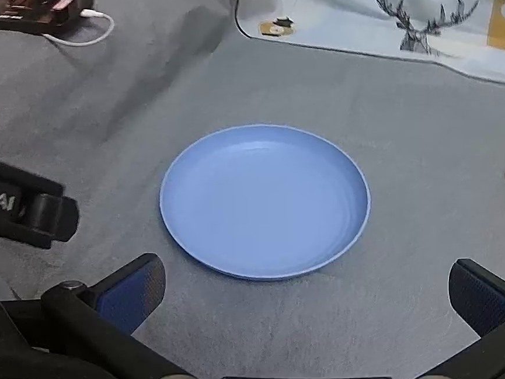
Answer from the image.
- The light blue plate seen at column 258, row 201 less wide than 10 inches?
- yes
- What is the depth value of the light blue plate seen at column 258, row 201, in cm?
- 42.1 centimetres
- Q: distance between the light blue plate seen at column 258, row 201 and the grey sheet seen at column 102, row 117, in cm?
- 19.1 centimetres
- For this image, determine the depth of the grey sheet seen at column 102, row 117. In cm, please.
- 42.9 centimetres
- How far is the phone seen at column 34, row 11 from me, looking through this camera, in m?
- 0.369 metres
